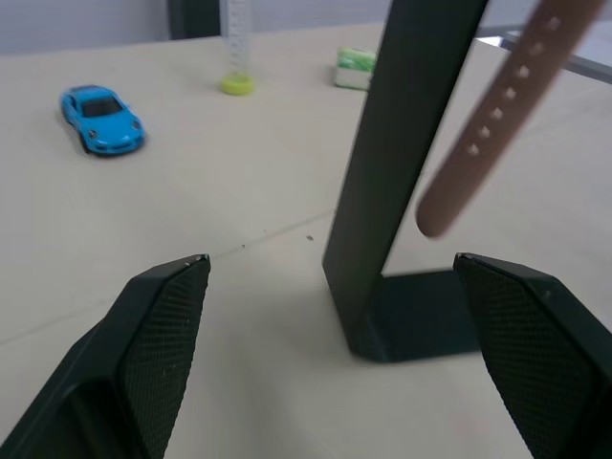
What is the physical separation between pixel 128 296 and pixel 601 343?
81mm

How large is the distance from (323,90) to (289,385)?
0.345m

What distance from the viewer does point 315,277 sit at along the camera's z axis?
0.211m

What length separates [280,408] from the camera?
0.508ft

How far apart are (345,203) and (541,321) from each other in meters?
0.106

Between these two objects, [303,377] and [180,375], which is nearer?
[180,375]

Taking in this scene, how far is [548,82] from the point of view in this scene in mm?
110

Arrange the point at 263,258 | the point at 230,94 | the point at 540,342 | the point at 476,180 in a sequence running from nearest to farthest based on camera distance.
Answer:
the point at 540,342
the point at 476,180
the point at 263,258
the point at 230,94

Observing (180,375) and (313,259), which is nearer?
(180,375)

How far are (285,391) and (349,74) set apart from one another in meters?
0.362

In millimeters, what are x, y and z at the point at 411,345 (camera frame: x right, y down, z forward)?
(51, 56, 180)

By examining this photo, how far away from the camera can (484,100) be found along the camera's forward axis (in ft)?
0.406

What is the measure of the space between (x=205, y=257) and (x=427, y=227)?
0.088 metres

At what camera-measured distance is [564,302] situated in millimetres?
67

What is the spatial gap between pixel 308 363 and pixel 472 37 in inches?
5.58

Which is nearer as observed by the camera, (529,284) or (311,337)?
(529,284)

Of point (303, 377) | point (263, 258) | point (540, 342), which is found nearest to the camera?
point (540, 342)

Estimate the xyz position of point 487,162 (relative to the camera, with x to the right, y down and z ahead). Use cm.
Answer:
(6.3, -2.3, 12.8)

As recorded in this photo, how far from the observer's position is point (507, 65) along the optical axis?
11.5 centimetres

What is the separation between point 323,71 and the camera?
466 millimetres

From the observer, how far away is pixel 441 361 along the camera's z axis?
0.175 m

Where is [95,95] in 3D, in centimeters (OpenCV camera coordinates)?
(-17.1, -11.0, 30.3)

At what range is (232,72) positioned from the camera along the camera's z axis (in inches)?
15.05
